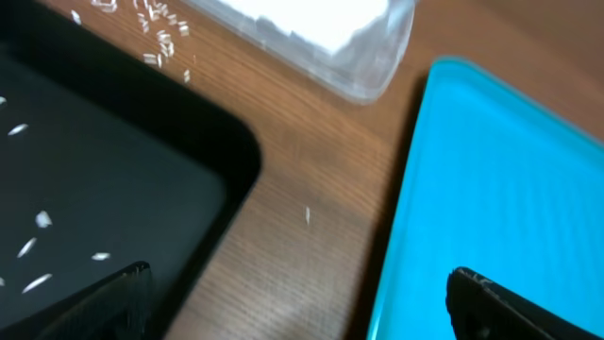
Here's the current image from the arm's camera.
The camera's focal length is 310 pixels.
In its own frame, the gripper should go toward the black tray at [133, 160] by 85 millimeters left and 9 millimeters up.
